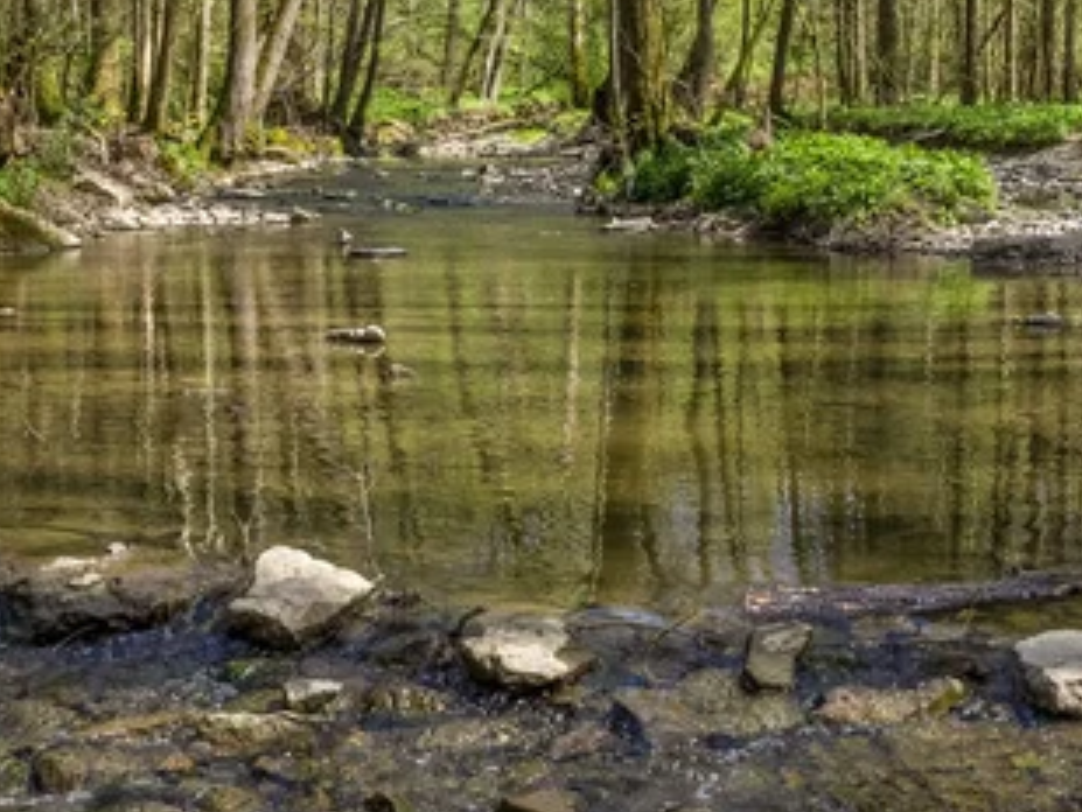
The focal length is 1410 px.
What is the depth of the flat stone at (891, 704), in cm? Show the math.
Edges: (816, 710), (965, 697)
True size ~ 36.2 cm
Size in pixels = sqrt((965 - 816)**2 + (710 - 697)**2) = 150 px
Distance = focal length * true size / size in pixels = 1410 * 36.2 / 150 = 340.3 cm
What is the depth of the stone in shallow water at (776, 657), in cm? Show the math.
Edges: (745, 649), (806, 649)
True size ~ 15.7 cm
Size in pixels = 806 - 745 = 61 px
Distance = focal length * true size / size in pixels = 1410 * 15.7 / 61 = 362.9 cm
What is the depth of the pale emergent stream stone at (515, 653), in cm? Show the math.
Edges: (461, 658), (590, 658)
True size ~ 32.7 cm
Size in pixels = 590 - 461 = 129 px
Distance = focal length * true size / size in pixels = 1410 * 32.7 / 129 = 357.4 cm
